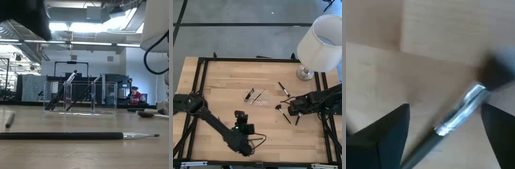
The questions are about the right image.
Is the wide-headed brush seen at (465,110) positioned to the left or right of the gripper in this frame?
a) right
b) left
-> a
